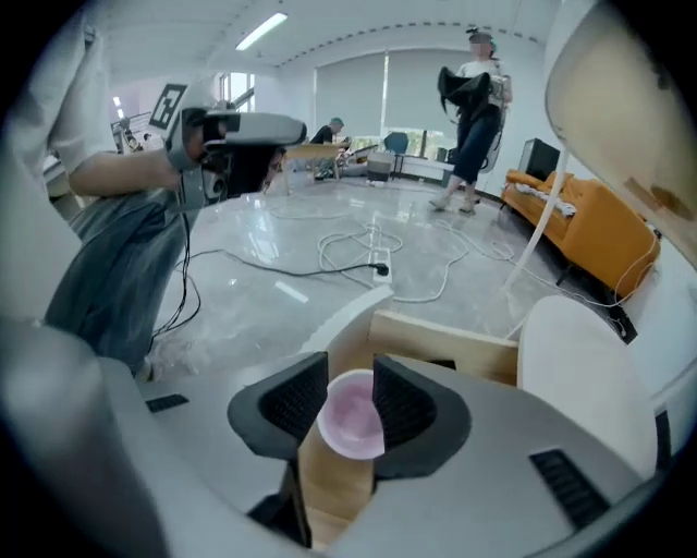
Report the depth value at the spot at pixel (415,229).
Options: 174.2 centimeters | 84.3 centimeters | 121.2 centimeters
84.3 centimeters
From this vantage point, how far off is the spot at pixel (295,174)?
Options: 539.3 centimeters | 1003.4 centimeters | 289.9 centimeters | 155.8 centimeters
289.9 centimeters
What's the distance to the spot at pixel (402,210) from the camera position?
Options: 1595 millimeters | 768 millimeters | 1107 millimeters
1107 millimeters
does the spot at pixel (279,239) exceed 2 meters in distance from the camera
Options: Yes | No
No
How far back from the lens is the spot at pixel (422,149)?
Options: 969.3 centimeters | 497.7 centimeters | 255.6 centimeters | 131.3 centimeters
255.6 centimeters
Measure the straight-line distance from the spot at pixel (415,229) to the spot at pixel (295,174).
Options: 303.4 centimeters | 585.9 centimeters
303.4 centimeters
